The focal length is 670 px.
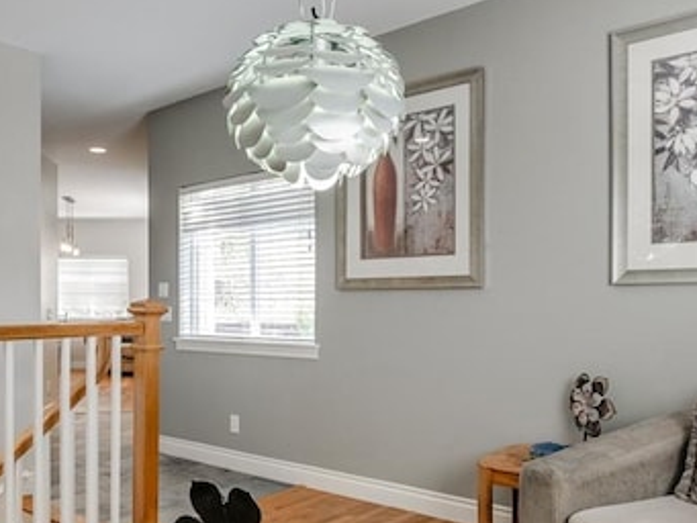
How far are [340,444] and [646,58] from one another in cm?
240

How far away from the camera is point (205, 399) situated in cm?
446

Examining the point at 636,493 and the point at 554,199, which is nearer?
the point at 636,493

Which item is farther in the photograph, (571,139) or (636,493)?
(571,139)

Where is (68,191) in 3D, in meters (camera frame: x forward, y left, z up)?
(8.59, 3.69, 0.92)

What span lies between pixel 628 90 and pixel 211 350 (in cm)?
289

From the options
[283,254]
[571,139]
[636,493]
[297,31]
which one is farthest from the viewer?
[283,254]

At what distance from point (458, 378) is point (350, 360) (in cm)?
68

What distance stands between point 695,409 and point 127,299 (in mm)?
10024

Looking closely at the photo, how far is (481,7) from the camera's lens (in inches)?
133

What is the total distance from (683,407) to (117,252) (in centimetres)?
1002

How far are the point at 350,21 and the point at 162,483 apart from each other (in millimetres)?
2832

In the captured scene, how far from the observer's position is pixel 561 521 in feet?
6.98

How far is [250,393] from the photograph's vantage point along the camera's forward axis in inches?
166

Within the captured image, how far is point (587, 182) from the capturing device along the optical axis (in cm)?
300

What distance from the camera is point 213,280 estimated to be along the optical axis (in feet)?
14.8

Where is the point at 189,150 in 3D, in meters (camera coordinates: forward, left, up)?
(4.68, 1.13, 0.77)

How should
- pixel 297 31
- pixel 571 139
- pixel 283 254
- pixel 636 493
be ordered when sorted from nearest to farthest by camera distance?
pixel 297 31 → pixel 636 493 → pixel 571 139 → pixel 283 254

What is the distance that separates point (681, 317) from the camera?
2748 mm

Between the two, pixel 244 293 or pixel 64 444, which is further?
pixel 244 293

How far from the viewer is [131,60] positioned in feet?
13.0

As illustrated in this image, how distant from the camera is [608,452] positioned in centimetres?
228

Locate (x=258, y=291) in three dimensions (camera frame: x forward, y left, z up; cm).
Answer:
(427, 59, -20)
